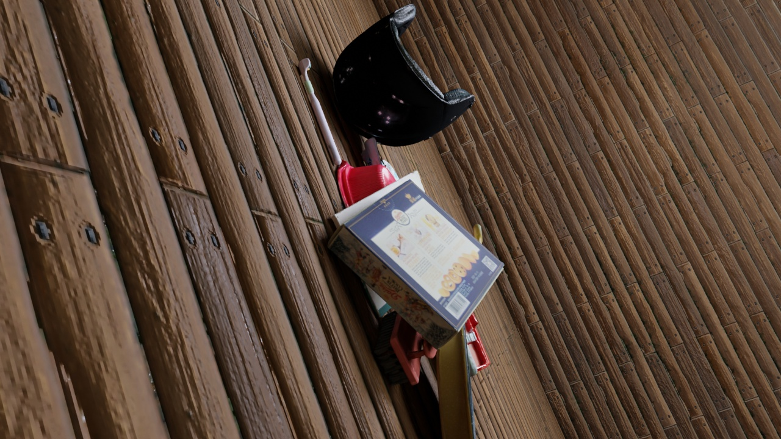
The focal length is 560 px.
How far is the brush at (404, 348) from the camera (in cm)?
71.5
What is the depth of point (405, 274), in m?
0.692
